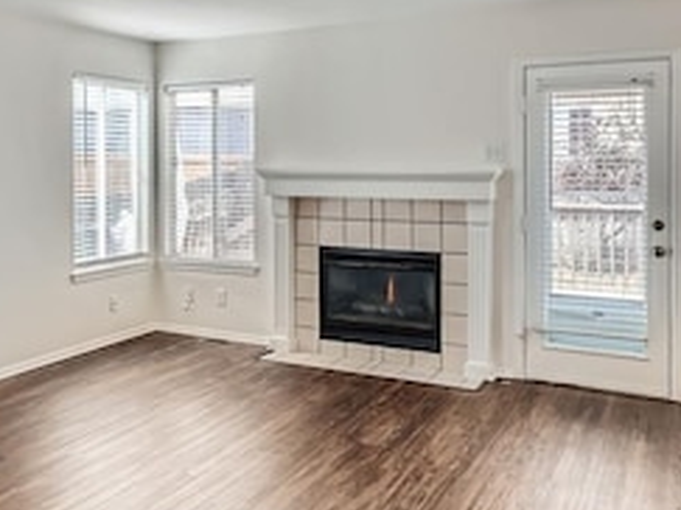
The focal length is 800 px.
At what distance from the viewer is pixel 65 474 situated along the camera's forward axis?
3.55 metres

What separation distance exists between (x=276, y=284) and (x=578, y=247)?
2128 millimetres

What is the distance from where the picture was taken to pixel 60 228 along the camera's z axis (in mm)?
5447

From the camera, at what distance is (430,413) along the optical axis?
4692 millimetres

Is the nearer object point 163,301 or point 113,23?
point 113,23

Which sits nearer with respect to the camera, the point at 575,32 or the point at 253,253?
the point at 575,32

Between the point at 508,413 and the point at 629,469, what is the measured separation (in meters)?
0.87

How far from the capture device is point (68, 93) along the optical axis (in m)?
5.41

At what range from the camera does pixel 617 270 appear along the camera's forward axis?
5159 mm

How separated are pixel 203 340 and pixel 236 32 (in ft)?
7.89

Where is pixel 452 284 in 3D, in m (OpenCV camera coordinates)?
(0.72, 0.18, 5.52)

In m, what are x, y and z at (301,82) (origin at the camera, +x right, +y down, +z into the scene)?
(-0.31, -1.29, 5.87)

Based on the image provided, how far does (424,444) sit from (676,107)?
2499mm

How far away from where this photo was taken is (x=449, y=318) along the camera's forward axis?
5537mm

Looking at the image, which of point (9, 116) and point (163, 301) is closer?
point (9, 116)

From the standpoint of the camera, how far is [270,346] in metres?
6.11

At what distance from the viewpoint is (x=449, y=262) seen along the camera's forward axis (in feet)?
18.1

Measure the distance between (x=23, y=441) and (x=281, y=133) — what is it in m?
3.00

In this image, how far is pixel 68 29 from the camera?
5.36m

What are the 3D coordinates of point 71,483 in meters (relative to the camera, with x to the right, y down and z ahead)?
(-1.19, 1.00, 3.47)

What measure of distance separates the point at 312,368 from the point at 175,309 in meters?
1.52
